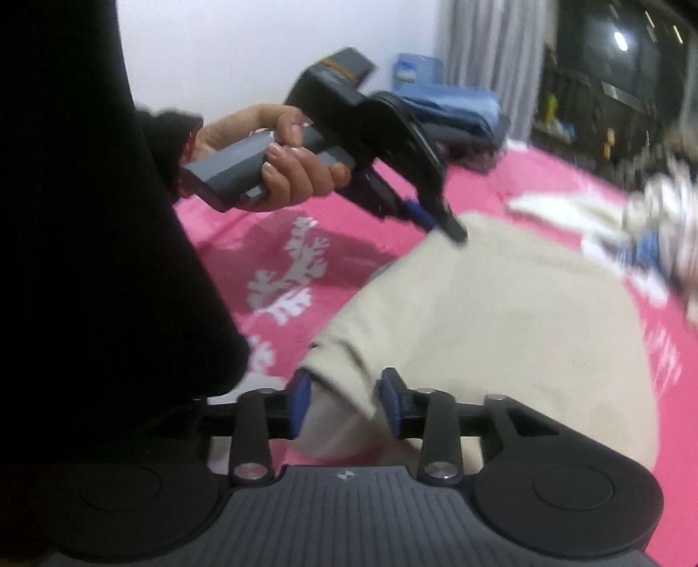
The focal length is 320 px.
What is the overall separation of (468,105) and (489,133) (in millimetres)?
121

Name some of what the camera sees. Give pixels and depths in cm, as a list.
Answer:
- sheet (304, 226): 37.1 cm

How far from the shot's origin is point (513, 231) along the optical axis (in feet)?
0.949

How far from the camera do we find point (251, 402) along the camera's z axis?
8.7 centimetres

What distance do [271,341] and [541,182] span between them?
0.661 m

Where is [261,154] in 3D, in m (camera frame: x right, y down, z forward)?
(-0.057, -0.097, 0.198)

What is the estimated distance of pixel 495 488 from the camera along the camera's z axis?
0.158ft

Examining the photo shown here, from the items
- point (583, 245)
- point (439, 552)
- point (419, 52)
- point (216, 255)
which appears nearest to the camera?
point (439, 552)

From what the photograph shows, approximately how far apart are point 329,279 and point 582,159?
3213 millimetres

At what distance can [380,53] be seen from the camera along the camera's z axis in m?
1.343

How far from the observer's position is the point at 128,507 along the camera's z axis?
0.038 m

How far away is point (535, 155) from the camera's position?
0.744 metres

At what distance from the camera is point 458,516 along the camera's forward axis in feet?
0.141

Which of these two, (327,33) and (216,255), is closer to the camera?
(216,255)

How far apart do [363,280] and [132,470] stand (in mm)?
269

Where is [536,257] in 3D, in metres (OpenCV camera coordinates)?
(0.174, -0.039, 0.261)

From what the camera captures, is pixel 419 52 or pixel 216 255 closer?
pixel 216 255

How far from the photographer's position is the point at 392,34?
1.301 meters
